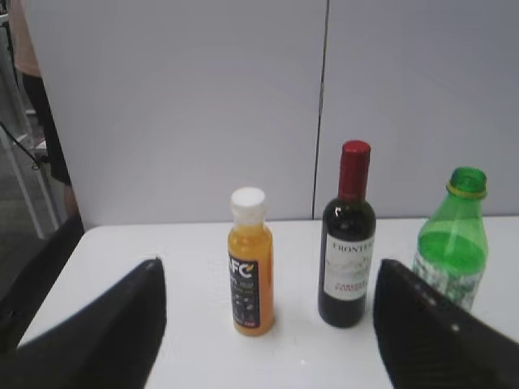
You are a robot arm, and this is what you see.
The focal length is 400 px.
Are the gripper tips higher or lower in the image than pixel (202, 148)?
Lower

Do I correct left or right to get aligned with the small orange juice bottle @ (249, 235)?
Left

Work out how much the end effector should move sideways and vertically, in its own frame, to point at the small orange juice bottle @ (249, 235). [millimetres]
Left 17 mm, down 121 mm

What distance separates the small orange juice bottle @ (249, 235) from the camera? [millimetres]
409 mm

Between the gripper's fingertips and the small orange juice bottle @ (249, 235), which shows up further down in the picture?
The gripper's fingertips

